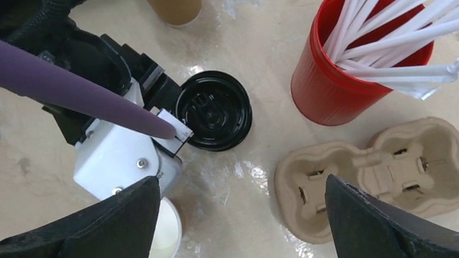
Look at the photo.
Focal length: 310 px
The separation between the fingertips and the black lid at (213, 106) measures 23.7 centimetres.
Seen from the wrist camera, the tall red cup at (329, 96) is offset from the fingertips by 8.8 centimetres to the right.
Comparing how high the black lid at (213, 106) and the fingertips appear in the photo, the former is higher.
